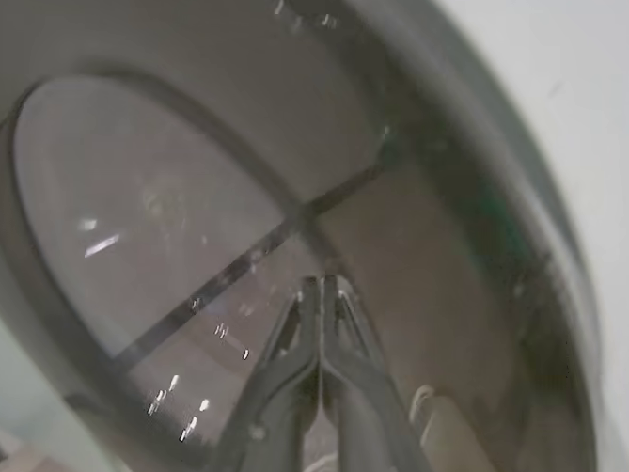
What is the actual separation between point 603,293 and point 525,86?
71mm

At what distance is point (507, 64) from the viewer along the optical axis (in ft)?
0.415

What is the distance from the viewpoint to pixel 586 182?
0.130 meters

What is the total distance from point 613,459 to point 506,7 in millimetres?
168

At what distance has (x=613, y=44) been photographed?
4.37 inches

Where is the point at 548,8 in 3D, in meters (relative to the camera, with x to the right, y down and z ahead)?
(0.060, -0.058, 0.114)

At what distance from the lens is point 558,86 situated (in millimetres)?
122

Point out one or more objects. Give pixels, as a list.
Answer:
- glossy door (146, 203)

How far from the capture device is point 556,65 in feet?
0.394

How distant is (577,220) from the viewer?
0.449 feet

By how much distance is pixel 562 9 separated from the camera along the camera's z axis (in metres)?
0.113

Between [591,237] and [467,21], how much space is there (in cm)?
7.4

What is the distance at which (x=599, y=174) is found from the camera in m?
0.127

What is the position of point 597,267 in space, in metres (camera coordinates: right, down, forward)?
(0.088, 0.010, 0.140)
